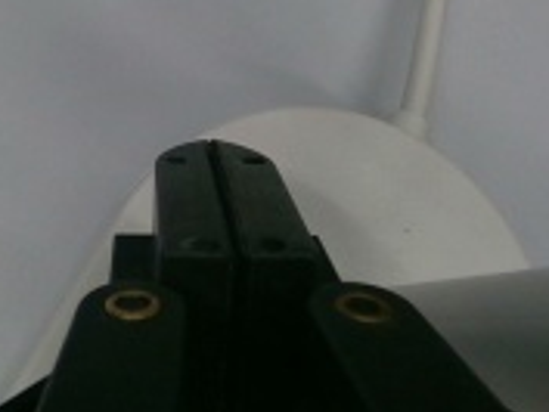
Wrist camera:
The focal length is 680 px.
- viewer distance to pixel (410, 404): 62 mm
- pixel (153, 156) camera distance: 164 mm
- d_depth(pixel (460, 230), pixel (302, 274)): 82 mm
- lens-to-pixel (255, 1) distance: 184 mm
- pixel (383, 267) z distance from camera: 150 mm
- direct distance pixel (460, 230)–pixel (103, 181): 82 mm
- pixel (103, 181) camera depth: 158 mm
